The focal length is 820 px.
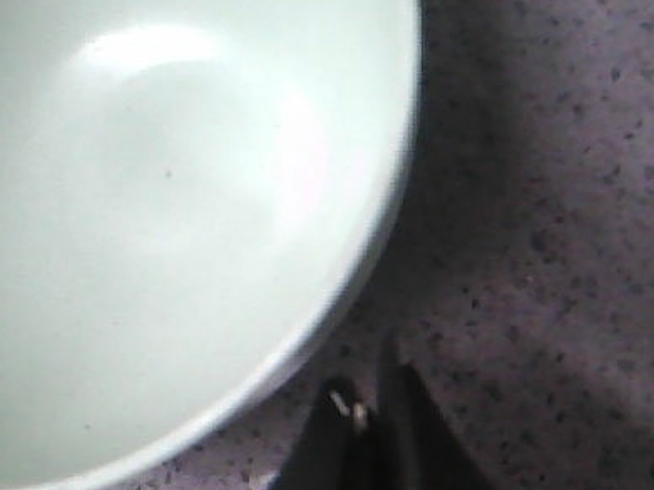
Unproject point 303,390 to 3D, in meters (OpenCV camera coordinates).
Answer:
(-0.005, 0.029, 0.164)

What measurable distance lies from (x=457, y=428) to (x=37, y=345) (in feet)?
0.282

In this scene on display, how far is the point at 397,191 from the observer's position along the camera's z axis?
115mm

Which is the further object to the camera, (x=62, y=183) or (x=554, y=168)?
(x=62, y=183)

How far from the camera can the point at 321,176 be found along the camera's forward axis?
0.167 metres

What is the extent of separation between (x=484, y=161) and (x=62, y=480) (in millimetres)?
95

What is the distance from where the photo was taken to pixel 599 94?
158 mm

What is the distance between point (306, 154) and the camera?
0.559ft

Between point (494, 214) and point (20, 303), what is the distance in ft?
0.328

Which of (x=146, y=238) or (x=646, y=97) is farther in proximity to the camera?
(x=146, y=238)

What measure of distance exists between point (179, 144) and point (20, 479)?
0.267 feet

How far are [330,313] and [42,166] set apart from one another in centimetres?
10.3

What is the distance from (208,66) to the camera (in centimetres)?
18.1

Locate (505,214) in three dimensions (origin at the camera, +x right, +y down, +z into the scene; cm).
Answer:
(3.5, -0.6, 15.8)

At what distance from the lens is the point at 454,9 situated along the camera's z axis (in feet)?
0.562

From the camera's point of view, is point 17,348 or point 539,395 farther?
point 17,348

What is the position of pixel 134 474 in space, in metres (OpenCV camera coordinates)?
(-0.025, 0.030, 0.110)

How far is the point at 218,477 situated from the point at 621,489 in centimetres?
7.6

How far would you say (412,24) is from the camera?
0.112m

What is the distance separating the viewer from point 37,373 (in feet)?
0.543

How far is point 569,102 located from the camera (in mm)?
159
